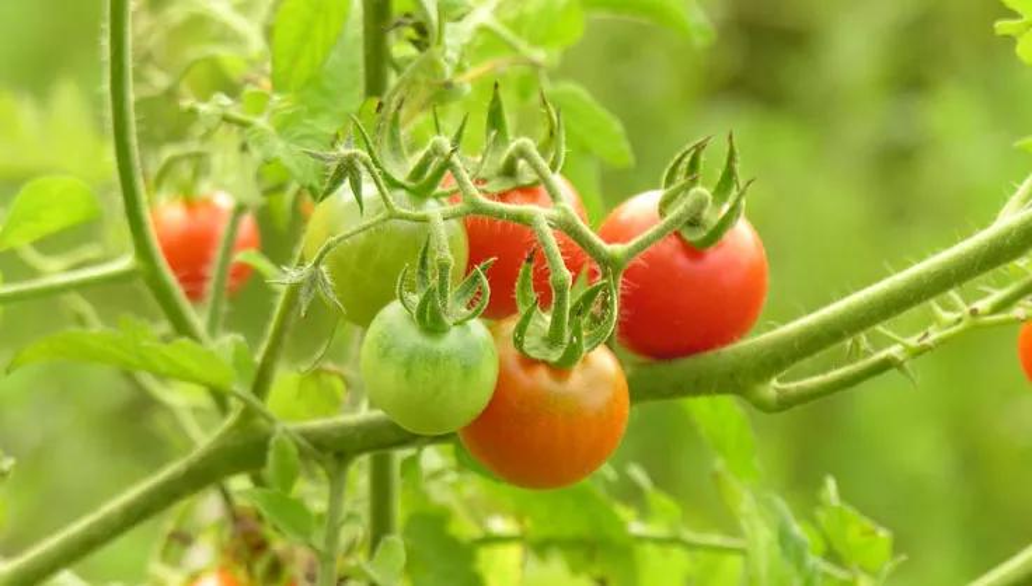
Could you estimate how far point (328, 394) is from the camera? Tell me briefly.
Close to 0.575 m.
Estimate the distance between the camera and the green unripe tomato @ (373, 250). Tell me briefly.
Somewhere near 0.459 m.
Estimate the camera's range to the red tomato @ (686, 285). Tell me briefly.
0.497 m from the camera.
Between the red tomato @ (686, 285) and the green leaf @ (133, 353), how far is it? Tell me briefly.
Somewhere around 0.107 m.
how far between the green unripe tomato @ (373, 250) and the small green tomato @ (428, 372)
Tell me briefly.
Looks like 0.028 m.
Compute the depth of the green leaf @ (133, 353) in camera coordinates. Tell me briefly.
0.502 m or so.
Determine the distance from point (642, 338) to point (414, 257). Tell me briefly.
Roughly 0.059 m.
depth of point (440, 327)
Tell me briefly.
Looks like 0.445 m.
